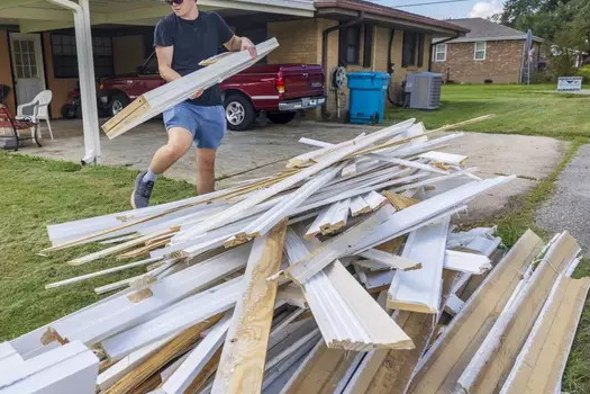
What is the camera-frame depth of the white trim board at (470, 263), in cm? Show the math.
Opposite edges: (444, 259), (491, 266)
Physical span across the view ~ 20.2 cm
Span in the image = sqrt((491 - 444)**2 + (266 - 259)**2) = 48 px
Focal length ~ 500 px
Depth = focal length * physical span / span in the image = 500 * 20.2 / 48 = 210.4 cm
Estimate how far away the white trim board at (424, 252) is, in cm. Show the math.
Opposite edges: (444, 217), (433, 314)
Physical span across the view ~ 37.9 cm
Span in the image = sqrt((444 - 433)**2 + (314 - 217)**2) = 98 px
Depth = focal length * physical span / span in the image = 500 * 37.9 / 98 = 193.4 cm
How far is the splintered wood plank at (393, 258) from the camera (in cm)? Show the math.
Opposite edges: (363, 252), (417, 269)
Physical span across the view ~ 22.7 cm
Span in the image = sqrt((417 - 363)**2 + (269 - 252)**2) = 57 px
Depth = focal length * physical span / span in the image = 500 * 22.7 / 57 = 199.1 cm
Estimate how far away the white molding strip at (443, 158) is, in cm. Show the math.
Opposite edges: (420, 154), (464, 160)
Physical span across the view ~ 30.0 cm
Span in the image = sqrt((464 - 420)**2 + (160 - 154)**2) = 44 px
Depth = focal length * physical span / span in the image = 500 * 30.0 / 44 = 340.9 cm
